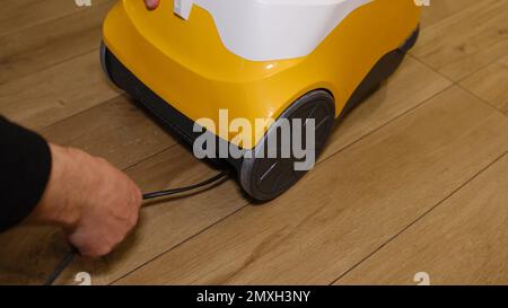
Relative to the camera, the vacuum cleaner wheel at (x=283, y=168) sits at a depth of 40 inches.
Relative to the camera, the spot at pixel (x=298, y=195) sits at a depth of 42 inches.
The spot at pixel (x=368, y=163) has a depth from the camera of 44 inches.
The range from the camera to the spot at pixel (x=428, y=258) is 40 inches.
